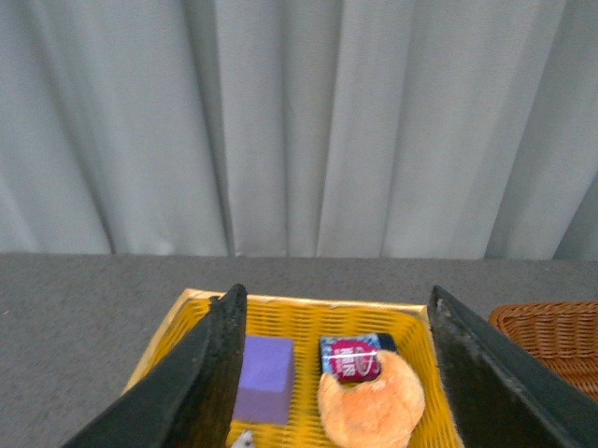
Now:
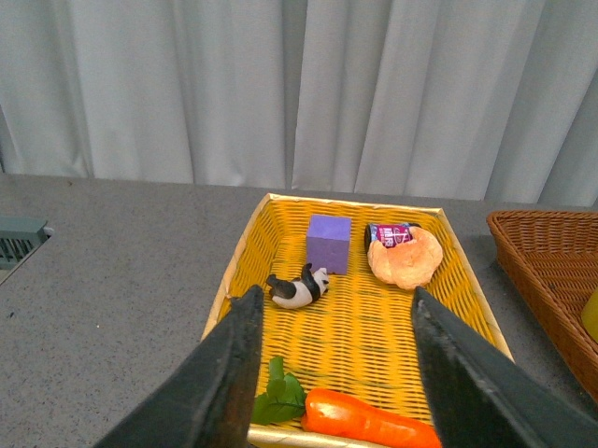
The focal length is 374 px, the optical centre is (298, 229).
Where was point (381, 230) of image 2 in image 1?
[338, 352]
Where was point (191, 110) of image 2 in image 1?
[91, 167]
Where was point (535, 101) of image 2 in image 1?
[551, 135]
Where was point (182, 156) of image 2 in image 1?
[89, 224]
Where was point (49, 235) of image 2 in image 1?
out of view
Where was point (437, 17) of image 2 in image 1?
[411, 32]
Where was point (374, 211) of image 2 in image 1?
[331, 311]
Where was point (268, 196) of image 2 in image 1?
[186, 294]
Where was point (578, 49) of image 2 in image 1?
out of view
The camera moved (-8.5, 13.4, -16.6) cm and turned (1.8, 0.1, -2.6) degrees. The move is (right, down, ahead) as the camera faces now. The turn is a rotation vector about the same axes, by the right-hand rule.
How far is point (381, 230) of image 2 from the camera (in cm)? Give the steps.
Same point in image 1: (338, 352)
Lens distortion: small
With the camera's turn undone = (338, 352) rotated by (-1.8, -0.1, 2.6) degrees = (332, 367)
Shift in y = 367 - 230 = 137 px
Pixels from centre = 367 - 229 = 138 px
Depth = (focal length × move down - pixels from centre × move ahead) / shift = (374 × 13.4 - 138 × (-16.6)) / 137 = (5011.6 - (-2290.8)) / 137 = 7302.4 / 137 = 53.3 cm
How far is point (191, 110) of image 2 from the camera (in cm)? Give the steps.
Same point in image 1: (91, 167)
Lens distortion: small
With the camera's turn undone = (91, 167) rotated by (-1.8, -0.1, 2.6) degrees = (94, 170)
Shift in x = 94 - 191 = -97 px
Pixels from centre = 94 - 298 = -204 px
Depth = (focal length × move right - pixels from centre × move ahead) / shift = (374 × (-8.5) - (-204) × (-16.6)) / (-97) = (-3179 - 3386.4) / (-97) = -6565.4 / (-97) = 67.7 cm
